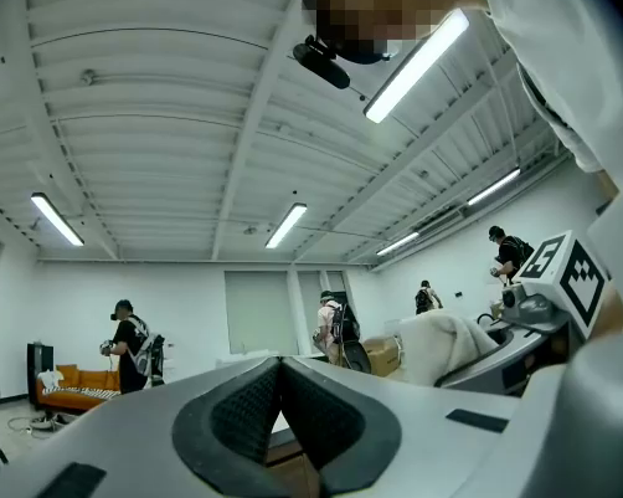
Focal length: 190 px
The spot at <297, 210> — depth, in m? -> ~2.615 m
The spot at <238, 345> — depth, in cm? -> ~341.4 cm
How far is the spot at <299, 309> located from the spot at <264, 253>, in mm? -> ~1636 mm
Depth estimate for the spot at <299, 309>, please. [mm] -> ~4500 mm
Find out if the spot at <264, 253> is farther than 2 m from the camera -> yes
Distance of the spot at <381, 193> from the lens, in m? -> ~3.305 m
